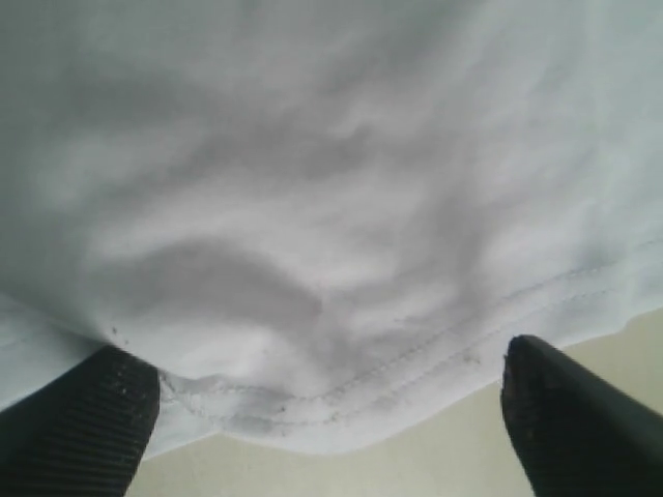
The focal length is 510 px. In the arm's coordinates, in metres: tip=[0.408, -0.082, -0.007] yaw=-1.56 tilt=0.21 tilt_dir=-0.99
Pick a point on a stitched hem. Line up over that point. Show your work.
Stitched hem: pixel (415, 362)
Going straight down, the gripper lands at: (320, 345)
Error right in the image ~ 0.026 m
Error up in the image ~ -0.007 m
Image right, in the arm's axes = (cos(yaw), sin(yaw)) = (cos(-1.56), sin(-1.56)) = (0.011, -1.000)
Image up, in the arm's axes = (-sin(yaw), cos(yaw)) = (1.000, 0.011)
Move = error right * image right + error up * image up = 0.026 * (0.011, -1.000) + (-0.007) * (1.000, 0.011) = (-0.007, -0.026) m
Goal = tip + move = (0.408, -0.082) + (-0.007, -0.026) = (0.401, -0.108) m
Distance to move = sqrt((-0.007)**2 + (-0.026)**2) = 0.027 m
Lined up to begin with (within 0.02 m)? 0.027 >= 0.02, so no
